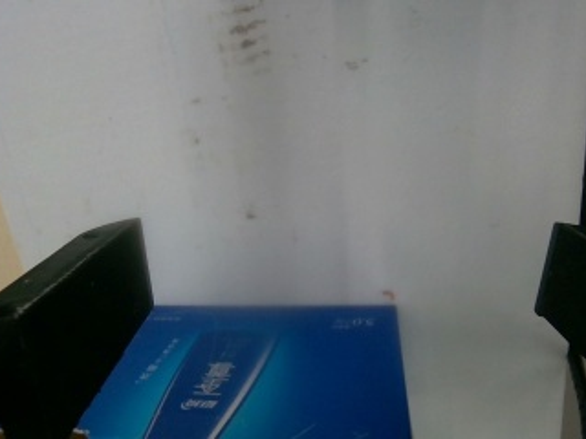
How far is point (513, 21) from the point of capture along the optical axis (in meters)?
0.27

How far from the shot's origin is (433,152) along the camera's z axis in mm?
299

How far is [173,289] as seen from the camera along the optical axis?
377mm

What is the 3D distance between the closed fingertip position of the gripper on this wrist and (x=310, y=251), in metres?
0.23

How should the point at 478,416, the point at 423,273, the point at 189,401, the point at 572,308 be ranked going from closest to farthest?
the point at 572,308 → the point at 189,401 → the point at 423,273 → the point at 478,416

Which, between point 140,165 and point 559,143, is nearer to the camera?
point 559,143

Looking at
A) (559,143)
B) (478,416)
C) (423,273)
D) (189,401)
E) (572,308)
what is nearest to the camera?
(572,308)

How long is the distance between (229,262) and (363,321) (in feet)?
0.42

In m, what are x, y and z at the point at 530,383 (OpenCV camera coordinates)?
(0.207, 0.143, 0.338)

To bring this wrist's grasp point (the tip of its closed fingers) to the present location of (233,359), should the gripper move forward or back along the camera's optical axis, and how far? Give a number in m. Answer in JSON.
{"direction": "forward", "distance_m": 0.172}

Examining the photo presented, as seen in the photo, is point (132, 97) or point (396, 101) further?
point (132, 97)

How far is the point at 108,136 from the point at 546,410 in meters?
0.45

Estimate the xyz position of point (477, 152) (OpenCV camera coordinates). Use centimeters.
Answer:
(13.8, -5.0, 29.4)

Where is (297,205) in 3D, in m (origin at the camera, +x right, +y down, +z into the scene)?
(0.004, -0.011, 0.330)

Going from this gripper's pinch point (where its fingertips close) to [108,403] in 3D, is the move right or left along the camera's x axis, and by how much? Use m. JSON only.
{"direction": "left", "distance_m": 0.129}

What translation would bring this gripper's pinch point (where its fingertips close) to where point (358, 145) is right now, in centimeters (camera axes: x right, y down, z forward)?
(3.8, -6.5, 19.5)

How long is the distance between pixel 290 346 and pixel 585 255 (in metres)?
0.24

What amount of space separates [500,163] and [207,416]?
265mm

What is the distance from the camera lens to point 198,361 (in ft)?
0.94

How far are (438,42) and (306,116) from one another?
4.22 inches

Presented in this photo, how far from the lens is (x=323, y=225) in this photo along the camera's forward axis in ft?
1.09

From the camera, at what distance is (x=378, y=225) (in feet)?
1.06

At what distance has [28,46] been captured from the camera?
0.33 metres

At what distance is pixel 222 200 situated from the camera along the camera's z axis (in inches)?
13.43

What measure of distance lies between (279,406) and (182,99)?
240 mm

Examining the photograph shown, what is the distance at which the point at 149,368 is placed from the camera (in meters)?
0.28

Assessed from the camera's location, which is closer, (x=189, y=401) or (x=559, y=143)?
(x=189, y=401)
